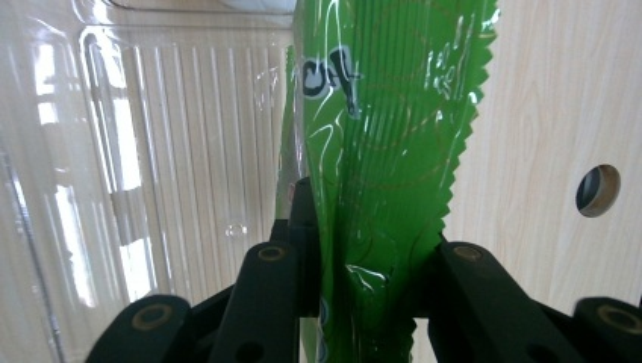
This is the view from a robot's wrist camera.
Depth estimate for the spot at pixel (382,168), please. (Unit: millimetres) Around 67 millimetres
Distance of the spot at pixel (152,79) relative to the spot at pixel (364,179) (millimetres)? Around 174 millimetres
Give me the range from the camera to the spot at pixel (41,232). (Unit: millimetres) Around 197 millimetres
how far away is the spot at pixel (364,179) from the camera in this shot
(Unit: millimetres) Around 68 millimetres
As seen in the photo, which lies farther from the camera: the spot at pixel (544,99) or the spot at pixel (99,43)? The spot at pixel (544,99)
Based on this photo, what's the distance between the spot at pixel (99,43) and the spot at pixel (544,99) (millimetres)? Around 308 millimetres
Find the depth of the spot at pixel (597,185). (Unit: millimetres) Around 293 millimetres
